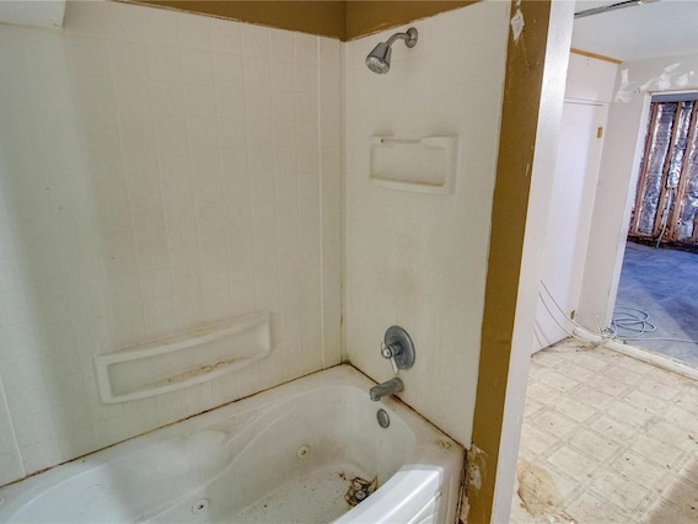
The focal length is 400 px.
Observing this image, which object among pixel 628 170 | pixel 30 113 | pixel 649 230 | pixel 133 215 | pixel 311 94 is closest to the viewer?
pixel 30 113

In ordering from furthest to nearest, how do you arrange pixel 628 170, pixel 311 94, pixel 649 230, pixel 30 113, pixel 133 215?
pixel 649 230 → pixel 628 170 → pixel 311 94 → pixel 133 215 → pixel 30 113

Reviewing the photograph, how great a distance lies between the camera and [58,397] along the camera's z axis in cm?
119

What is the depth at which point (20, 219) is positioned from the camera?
1045mm

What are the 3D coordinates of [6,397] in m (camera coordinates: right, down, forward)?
(-0.99, 0.39, 1.11)

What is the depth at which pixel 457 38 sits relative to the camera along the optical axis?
111 cm

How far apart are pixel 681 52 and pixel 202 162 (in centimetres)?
299

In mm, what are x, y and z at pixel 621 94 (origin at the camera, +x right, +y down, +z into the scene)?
(1868, -1153, 2807)

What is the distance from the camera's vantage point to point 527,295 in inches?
43.3

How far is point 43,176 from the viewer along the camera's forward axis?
105cm

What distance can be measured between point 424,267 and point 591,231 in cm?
232

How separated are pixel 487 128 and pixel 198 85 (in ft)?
2.89

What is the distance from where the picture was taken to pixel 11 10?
0.86 metres

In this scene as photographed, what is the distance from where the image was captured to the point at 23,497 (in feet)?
3.66

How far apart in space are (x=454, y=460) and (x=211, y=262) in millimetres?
1032

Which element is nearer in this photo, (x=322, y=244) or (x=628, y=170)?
(x=322, y=244)

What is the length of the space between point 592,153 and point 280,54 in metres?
2.43

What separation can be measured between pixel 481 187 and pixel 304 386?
1.06 meters

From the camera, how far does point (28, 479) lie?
46.3 inches

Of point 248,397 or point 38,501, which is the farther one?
point 248,397

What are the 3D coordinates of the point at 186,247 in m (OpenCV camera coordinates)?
(-0.55, -0.05, 1.32)

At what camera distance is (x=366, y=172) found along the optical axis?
151cm

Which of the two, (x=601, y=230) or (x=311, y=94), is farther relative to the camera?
(x=601, y=230)
